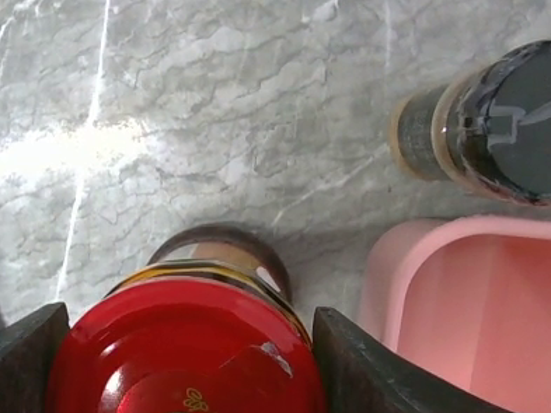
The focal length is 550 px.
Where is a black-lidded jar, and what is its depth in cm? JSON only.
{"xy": [537, 128], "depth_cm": 13.5}
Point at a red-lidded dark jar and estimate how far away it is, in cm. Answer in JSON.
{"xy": [188, 409], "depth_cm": 11.5}
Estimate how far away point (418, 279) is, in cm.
24.3
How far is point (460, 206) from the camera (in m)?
0.24
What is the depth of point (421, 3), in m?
0.23
